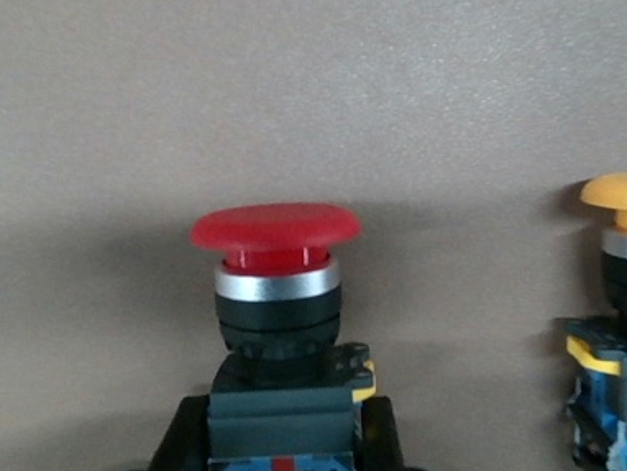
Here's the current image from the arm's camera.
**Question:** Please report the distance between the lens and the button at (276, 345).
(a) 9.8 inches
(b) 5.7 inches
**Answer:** b

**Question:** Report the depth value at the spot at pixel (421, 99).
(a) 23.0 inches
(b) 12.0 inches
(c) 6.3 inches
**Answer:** c

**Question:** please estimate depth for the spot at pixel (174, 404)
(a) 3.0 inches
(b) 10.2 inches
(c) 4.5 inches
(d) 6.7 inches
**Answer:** d

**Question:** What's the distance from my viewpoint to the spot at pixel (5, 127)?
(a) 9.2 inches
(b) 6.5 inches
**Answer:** b

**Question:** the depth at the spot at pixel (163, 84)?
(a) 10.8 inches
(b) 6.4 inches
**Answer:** b

